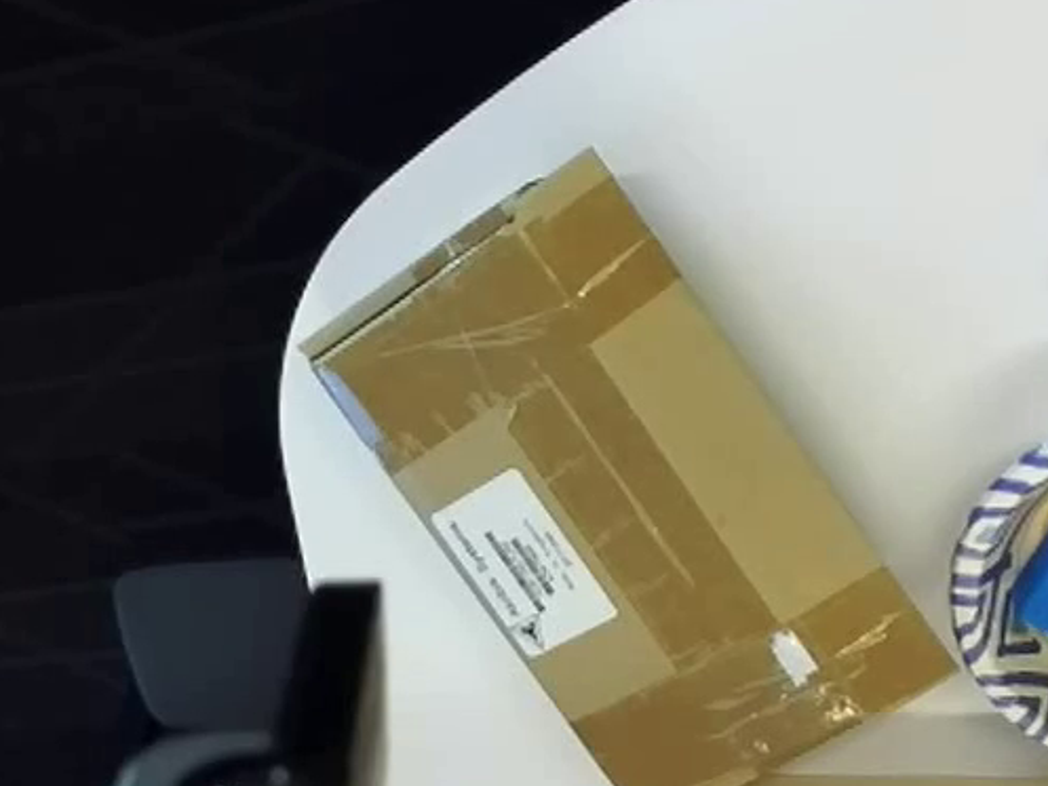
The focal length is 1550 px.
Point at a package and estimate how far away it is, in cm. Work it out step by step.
Position in the image: (642, 489)
Opposite edges: (443, 244), (802, 752)
Apparent span = sqrt((802 - 443)^2 + (752 - 244)^2) = 622 px
Real span: about 25.7 cm
Distance from the camera = focal length * real span / apparent span = 1550 * 25.7 / 622 = 64.0 cm
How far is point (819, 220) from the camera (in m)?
0.632
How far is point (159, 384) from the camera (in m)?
1.632
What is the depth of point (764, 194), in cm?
63.5
